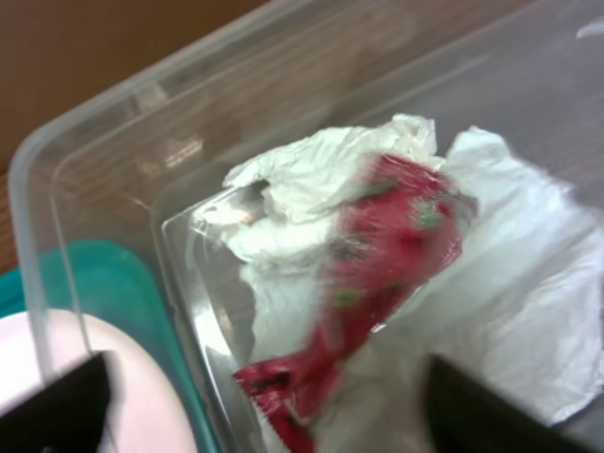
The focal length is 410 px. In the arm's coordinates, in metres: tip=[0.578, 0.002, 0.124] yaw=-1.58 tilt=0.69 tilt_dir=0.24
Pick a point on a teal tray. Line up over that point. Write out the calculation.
Teal tray: pixel (113, 278)
Spot straight below the gripper: (306, 351)
Offset right in the picture ≈ -0.107 m
Offset up in the picture ≈ 0.035 m
Picture right, in the arm's axes = (cos(yaw), sin(yaw)) = (cos(-1.58), sin(-1.58)) = (-0.009, -1.000)
Picture up, in the arm's axes = (-sin(yaw), cos(yaw)) = (1.000, -0.009)
Move = offset right · picture right + offset up · picture up = -0.107 · (-0.009, -1.000) + 0.035 · (1.000, -0.009) = (0.036, 0.107) m
Goal = tip + move = (0.578, 0.002) + (0.036, 0.107) = (0.614, 0.109) m
Length of the move = √(0.036² + 0.107²) = 0.113 m
Lined up already (within 0.02 m)? 0.113 ≥ 0.02, so no
